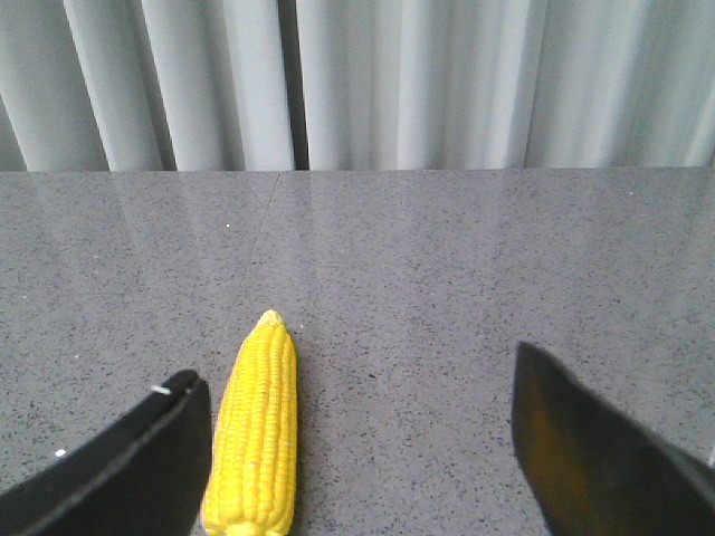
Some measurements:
| offset from gripper axis to the corn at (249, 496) | Left by 0.057 meters / down by 0.144 meters. |
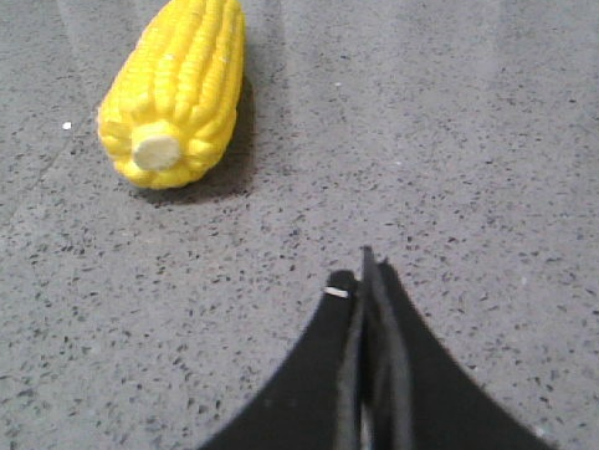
| offset from gripper axis to the corn | Left by 0.070 meters / up by 0.007 meters. |
